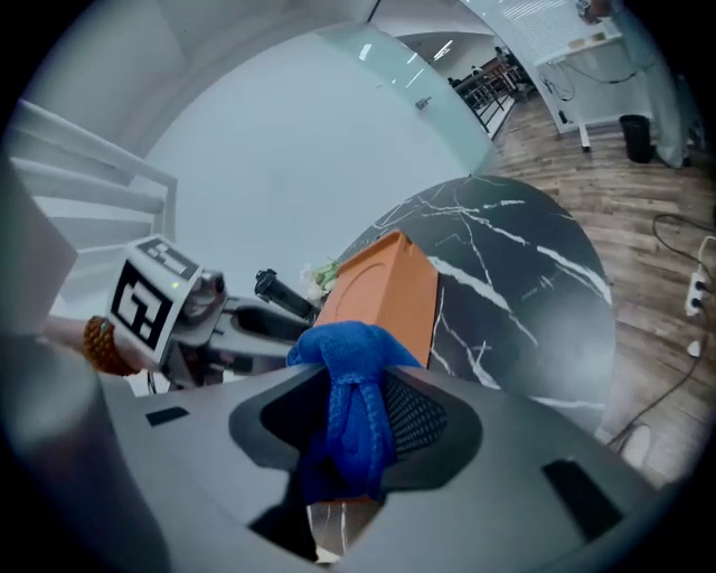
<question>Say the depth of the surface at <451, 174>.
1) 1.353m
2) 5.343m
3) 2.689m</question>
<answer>1) 1.353m</answer>
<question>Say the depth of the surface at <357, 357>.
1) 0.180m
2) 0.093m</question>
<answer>2) 0.093m</answer>
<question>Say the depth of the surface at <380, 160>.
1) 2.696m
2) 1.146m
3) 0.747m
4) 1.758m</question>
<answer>2) 1.146m</answer>
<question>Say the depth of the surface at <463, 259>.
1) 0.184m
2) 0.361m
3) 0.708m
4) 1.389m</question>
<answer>1) 0.184m</answer>
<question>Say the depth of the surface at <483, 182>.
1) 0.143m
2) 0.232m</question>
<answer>2) 0.232m</answer>
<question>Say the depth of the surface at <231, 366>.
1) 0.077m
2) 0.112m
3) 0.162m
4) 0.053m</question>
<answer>2) 0.112m</answer>
